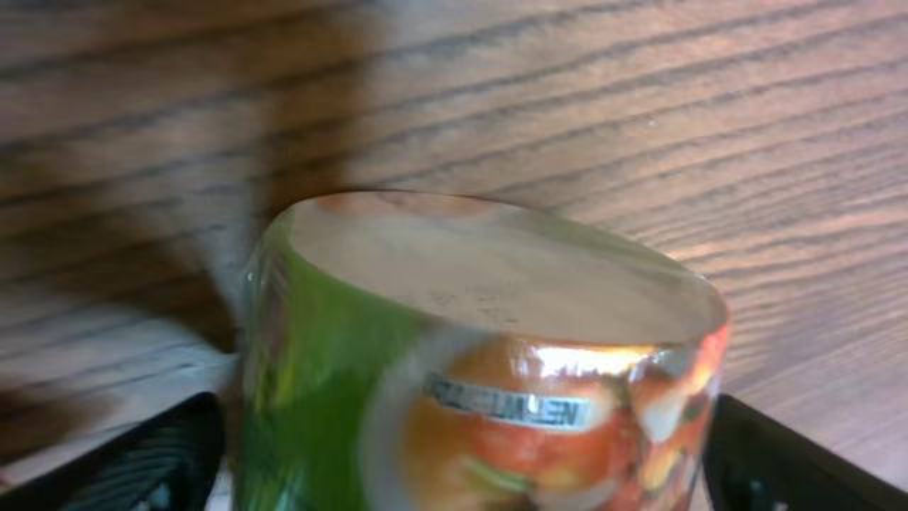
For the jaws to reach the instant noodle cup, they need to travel 0 cm right, 4 cm up and 2 cm back.
